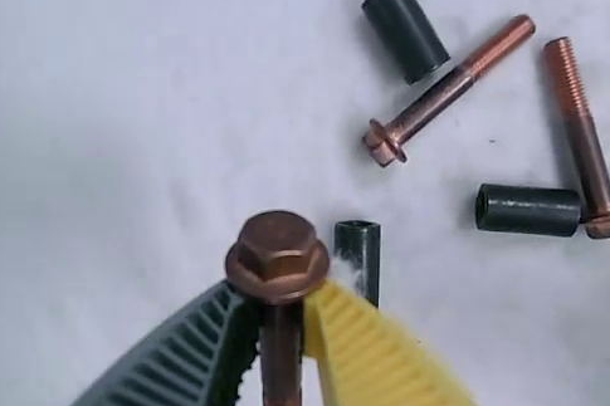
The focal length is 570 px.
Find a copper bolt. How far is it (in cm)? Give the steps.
Location: (385, 141)
Endpoints: (372, 155), (503, 26)
Size in the image = √((503 - 372)² + (155 - 26)²) = 184 px
Physical size ≈ 6.6 cm
Depth = focal length × physical size / size in the image = 570 × 6.6 / 184 = 20.4 cm
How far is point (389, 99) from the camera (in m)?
0.218
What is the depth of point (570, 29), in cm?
20.9
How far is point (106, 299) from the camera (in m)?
0.239
